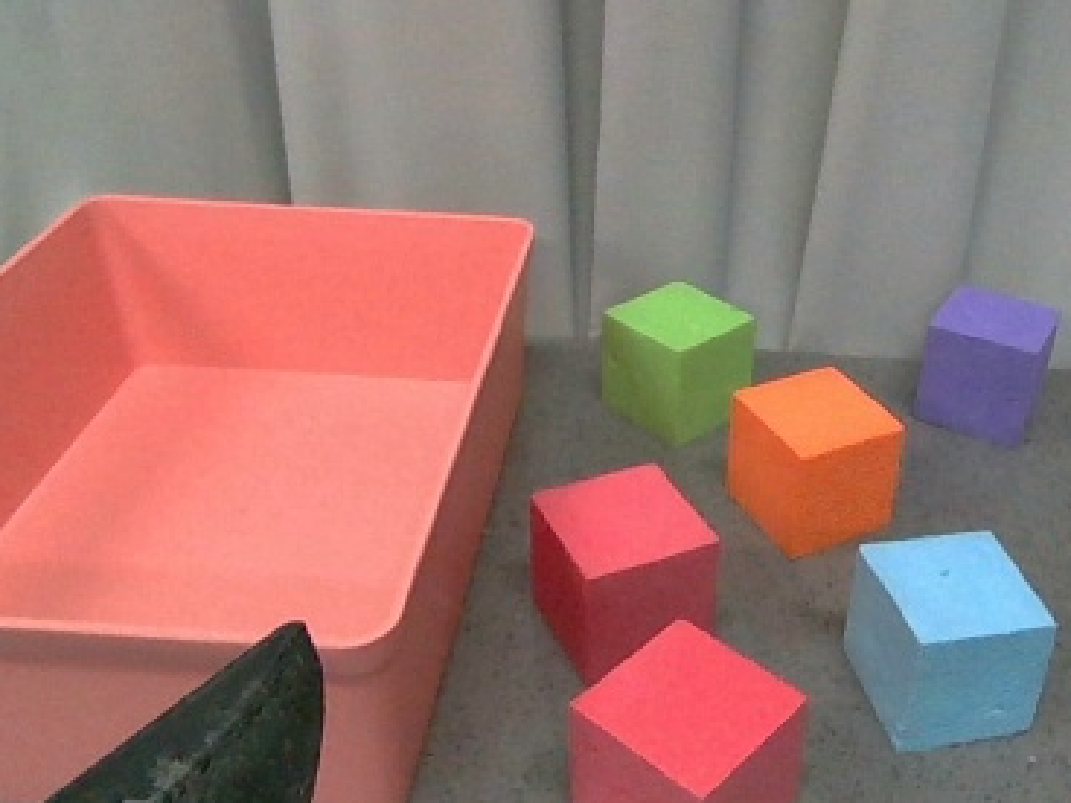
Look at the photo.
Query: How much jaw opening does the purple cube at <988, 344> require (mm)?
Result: 64 millimeters.
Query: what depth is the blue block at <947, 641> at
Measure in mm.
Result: 432 millimeters.
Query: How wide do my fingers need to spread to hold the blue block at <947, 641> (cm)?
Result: 8.7 centimeters.
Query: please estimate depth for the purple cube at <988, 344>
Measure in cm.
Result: 62.9 centimeters.
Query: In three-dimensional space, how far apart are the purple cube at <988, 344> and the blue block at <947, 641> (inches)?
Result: 9.7 inches.
